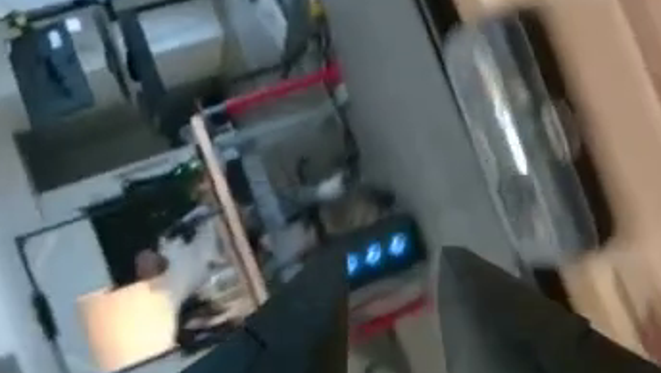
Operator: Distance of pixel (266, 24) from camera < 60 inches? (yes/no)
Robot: No.
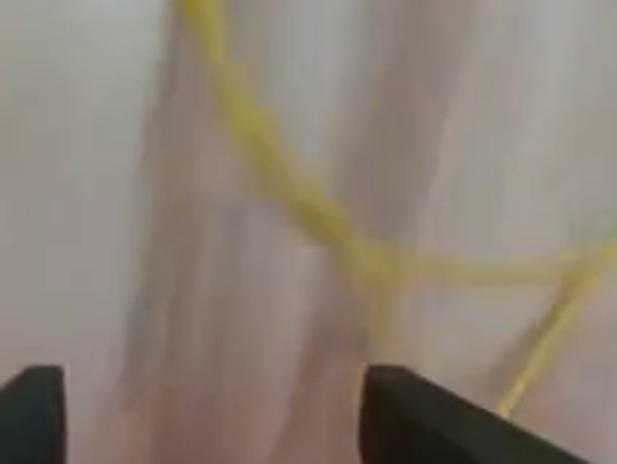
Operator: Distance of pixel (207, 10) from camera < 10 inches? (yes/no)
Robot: Yes.
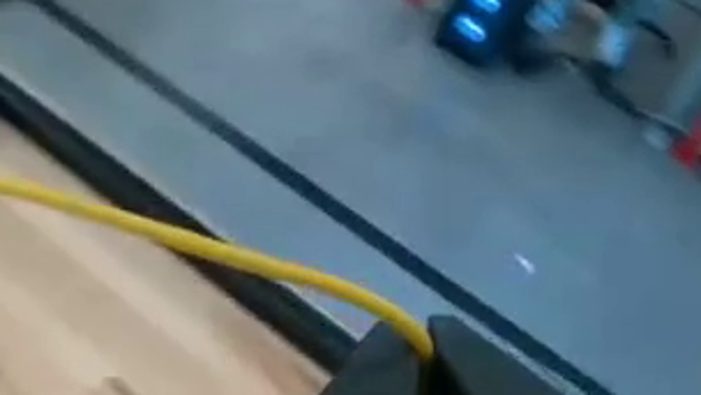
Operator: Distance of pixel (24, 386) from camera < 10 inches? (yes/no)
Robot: No.
